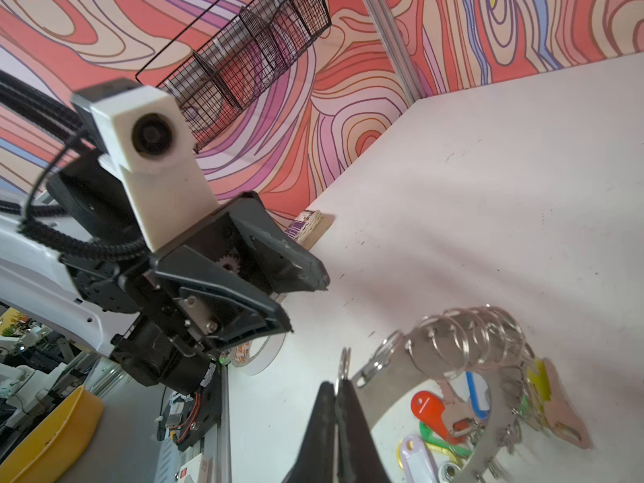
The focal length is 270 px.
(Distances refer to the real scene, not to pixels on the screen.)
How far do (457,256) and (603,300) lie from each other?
0.13 metres

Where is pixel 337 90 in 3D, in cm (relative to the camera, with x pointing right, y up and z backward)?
(4.3, 36.6, -70.0)

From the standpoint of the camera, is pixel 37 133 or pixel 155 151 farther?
pixel 37 133

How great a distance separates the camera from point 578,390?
6.85 inches

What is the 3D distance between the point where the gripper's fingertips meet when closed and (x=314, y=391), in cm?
24.4

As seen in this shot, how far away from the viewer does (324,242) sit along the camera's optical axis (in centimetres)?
53.2

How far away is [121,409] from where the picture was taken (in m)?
0.58

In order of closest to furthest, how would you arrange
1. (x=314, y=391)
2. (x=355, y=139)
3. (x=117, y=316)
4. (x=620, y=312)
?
(x=620, y=312)
(x=314, y=391)
(x=117, y=316)
(x=355, y=139)

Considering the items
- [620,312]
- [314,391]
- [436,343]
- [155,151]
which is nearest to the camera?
[436,343]

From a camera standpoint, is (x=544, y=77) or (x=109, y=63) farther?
(x=109, y=63)

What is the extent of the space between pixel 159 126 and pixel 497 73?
0.66m

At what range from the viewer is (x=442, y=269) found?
311 mm

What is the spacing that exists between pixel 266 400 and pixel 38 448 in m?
0.65

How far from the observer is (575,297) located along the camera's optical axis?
209mm

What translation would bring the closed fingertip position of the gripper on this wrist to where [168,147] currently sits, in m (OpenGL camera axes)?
(-0.090, 0.099, -0.059)

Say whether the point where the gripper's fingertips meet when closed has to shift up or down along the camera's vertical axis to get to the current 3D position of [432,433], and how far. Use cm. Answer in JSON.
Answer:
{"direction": "down", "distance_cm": 8.5}

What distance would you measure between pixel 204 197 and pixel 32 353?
1293 millimetres

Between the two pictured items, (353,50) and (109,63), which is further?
(353,50)

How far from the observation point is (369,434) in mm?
68

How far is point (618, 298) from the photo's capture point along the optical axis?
19.2 cm

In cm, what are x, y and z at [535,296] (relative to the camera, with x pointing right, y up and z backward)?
(18.8, -4.5, -22.9)

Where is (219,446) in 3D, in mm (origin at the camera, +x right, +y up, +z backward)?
(-127, -241, -347)

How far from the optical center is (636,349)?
169 mm

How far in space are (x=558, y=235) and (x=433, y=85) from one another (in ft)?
1.96

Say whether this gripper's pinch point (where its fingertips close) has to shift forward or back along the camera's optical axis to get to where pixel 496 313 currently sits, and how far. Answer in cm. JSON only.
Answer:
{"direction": "forward", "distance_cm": 2.4}

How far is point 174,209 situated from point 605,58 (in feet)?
2.06

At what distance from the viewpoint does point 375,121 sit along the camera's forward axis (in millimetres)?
756
